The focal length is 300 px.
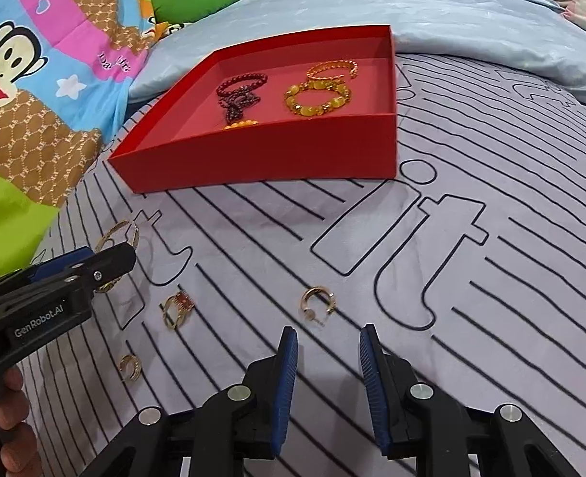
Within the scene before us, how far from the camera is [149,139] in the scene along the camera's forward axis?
0.274 metres

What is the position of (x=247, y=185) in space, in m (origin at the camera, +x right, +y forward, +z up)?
(-0.034, 0.220, 0.040)

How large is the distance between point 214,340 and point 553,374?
18.2 centimetres

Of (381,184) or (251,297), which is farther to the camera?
(381,184)

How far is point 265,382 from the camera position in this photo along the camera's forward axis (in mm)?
84

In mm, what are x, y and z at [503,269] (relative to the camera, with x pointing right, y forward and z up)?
(114, 132, -15)

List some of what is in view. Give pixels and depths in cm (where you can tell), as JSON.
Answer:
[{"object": "gold hoop earring", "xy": [319, 304]}, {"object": "bangle", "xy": [118, 236]}, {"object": "small gold earring", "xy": [130, 366], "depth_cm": 16.0}, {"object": "red stone", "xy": [184, 299], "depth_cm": 17.7}]

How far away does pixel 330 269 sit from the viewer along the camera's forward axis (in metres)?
0.163

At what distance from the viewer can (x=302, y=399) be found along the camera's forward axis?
126mm

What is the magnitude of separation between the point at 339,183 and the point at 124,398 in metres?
0.202

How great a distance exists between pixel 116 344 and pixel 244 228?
0.123m

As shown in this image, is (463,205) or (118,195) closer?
(463,205)

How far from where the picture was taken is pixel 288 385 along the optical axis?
0.306 feet

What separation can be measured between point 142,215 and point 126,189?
0.214ft

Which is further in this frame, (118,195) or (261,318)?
(118,195)

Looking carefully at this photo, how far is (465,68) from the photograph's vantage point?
0.891ft

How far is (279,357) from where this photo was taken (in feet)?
0.319

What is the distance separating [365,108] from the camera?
0.810 feet
